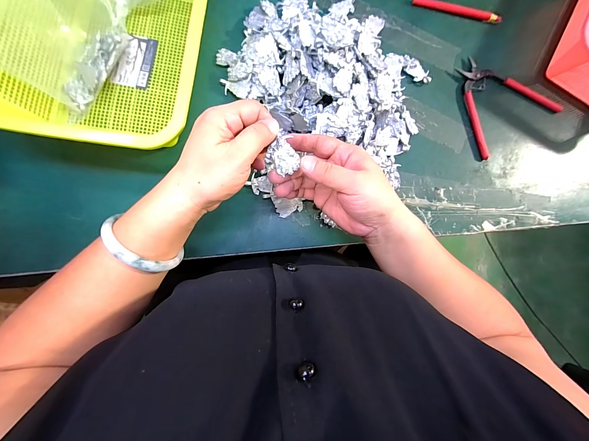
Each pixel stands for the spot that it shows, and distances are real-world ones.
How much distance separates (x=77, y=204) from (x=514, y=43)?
2.111 ft

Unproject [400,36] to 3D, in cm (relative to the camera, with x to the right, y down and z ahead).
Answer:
(15.3, -26.8, 36.8)

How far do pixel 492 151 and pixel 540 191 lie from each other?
0.309 feet

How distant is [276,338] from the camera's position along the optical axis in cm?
15.7

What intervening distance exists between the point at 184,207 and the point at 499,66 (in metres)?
0.474

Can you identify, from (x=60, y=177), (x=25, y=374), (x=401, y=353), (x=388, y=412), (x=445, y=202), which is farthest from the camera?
(x=445, y=202)

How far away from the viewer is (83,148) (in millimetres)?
294

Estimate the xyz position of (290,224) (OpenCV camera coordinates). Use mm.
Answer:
(-6, 5, 322)

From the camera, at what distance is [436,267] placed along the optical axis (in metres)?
0.256

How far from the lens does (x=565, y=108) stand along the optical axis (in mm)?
383

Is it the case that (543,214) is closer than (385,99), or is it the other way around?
(385,99)

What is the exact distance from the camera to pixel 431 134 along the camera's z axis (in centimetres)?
35.7

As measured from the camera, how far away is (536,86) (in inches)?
15.17

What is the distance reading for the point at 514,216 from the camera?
361 mm

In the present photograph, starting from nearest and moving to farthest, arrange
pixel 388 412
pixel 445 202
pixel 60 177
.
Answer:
pixel 388 412, pixel 60 177, pixel 445 202

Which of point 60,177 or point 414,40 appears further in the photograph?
point 414,40

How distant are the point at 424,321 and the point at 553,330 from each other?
1.533 m

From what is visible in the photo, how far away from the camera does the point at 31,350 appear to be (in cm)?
18.9

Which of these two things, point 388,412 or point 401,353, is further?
point 401,353

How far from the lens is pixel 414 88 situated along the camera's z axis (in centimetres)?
36.3

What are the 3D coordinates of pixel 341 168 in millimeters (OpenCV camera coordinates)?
(42, -46, 223)

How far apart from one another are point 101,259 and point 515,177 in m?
0.511

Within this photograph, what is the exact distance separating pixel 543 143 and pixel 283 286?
0.451m
